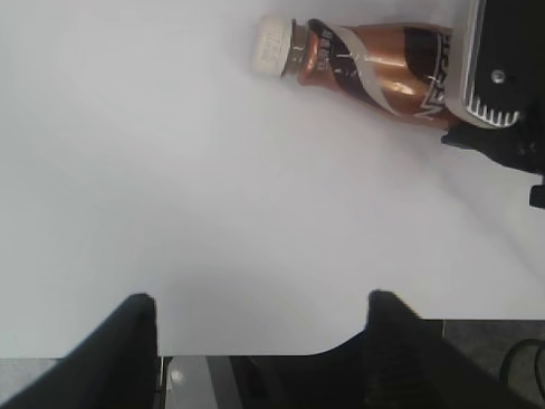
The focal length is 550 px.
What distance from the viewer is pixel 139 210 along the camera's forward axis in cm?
33.1

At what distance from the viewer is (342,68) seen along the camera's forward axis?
303 millimetres

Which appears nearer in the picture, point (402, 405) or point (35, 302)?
point (402, 405)

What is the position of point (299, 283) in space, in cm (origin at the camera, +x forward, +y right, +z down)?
(35.8, 1.8, 5.1)

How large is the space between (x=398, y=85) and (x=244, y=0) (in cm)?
10.7

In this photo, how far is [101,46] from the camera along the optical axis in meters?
0.32

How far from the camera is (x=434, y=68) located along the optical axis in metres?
0.30

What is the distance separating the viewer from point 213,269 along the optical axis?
0.34 metres

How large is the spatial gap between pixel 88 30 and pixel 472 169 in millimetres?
259

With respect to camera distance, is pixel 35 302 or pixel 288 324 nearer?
pixel 35 302

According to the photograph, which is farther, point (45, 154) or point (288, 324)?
point (288, 324)

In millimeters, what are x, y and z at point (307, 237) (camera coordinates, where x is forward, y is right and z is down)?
(355, 23, 21)

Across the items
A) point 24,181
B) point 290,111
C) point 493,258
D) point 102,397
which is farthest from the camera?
point 493,258

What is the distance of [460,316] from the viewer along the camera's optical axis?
385 mm

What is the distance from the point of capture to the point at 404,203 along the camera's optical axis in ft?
1.20

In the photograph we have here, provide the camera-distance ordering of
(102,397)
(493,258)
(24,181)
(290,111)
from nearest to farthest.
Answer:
(102,397)
(24,181)
(290,111)
(493,258)

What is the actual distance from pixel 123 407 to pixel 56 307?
0.26 meters

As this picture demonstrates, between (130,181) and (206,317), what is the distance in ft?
0.32

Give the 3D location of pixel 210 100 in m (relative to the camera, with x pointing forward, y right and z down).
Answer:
(0.332, -0.038, -0.064)

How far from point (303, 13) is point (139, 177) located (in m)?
0.14

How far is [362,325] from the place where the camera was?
37.2 centimetres

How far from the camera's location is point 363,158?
0.36 m

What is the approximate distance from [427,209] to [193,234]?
0.15 meters
